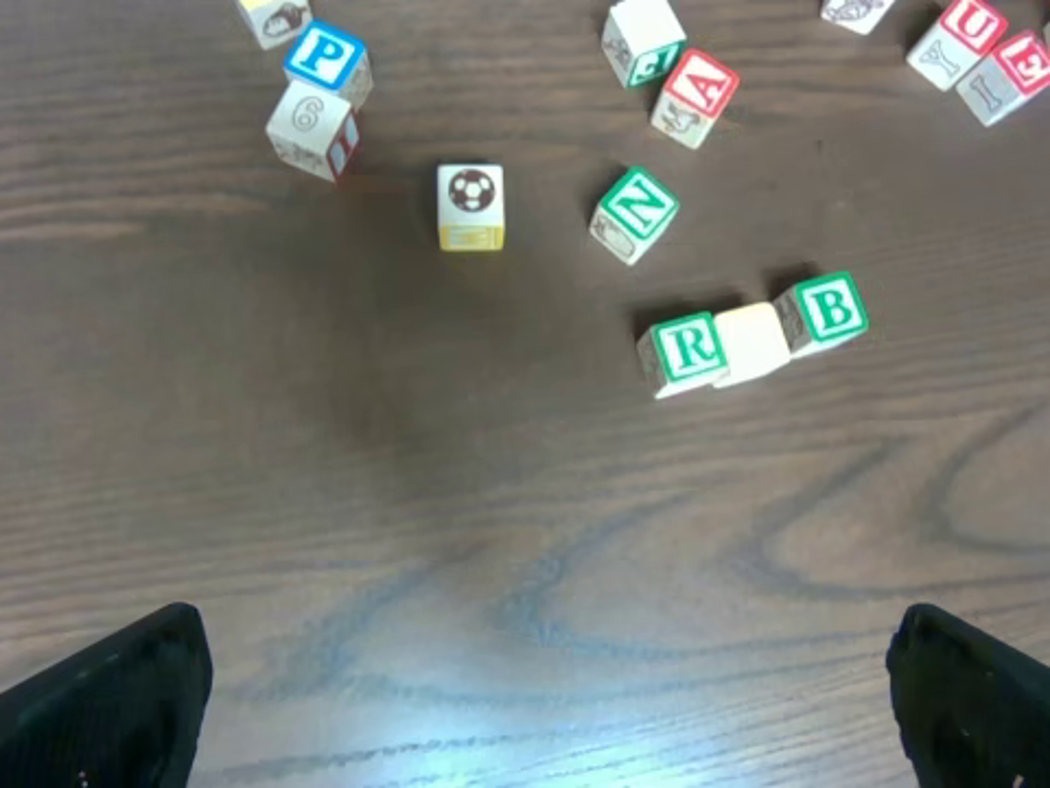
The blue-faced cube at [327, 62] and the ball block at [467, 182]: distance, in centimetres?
They're about 8.8 centimetres apart.
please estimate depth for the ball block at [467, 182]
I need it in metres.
0.325 metres from the camera.
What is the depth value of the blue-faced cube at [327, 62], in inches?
That's 13.0 inches.
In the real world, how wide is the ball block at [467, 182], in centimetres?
3.0 centimetres, roughly.
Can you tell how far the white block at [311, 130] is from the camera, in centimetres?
Close to 32.3 centimetres.
